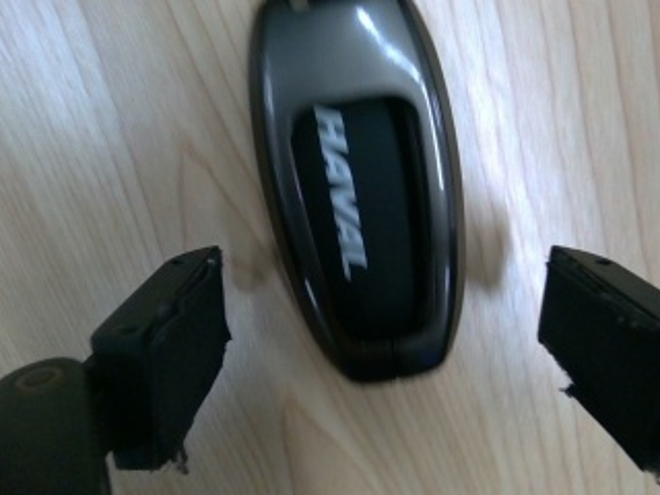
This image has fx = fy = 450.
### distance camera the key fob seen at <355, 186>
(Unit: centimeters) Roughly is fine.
10 cm.

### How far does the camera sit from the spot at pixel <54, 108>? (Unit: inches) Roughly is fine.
Its depth is about 4 in.

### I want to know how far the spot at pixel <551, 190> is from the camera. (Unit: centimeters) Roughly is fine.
About 11 cm from the camera.

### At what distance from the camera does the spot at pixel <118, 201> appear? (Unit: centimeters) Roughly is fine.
Roughly 11 cm from the viewpoint.

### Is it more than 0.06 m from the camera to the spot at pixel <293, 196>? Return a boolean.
true

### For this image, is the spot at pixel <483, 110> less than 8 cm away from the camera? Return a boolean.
false

